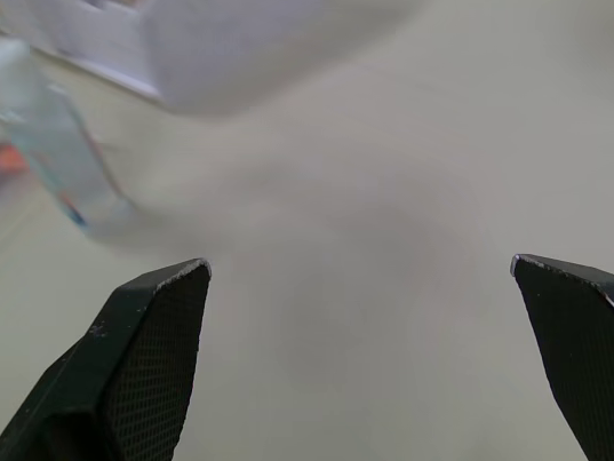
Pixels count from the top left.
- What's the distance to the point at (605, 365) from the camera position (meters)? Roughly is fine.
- 0.07 m.
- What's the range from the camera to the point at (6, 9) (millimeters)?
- That's 351 mm.
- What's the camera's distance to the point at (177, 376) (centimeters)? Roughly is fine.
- 8 cm from the camera.
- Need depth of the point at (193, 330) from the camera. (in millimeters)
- Somewhere near 91 mm.
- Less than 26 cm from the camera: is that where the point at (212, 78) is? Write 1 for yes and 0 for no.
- 0
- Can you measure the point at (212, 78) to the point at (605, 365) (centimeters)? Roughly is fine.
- roughly 33 cm
